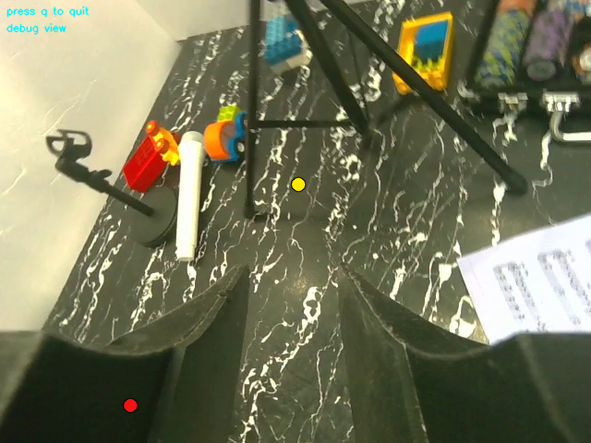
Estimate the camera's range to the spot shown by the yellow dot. ~20.9 inches
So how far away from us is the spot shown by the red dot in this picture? ~2.1 inches
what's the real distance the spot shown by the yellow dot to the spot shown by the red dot ~19.2 inches
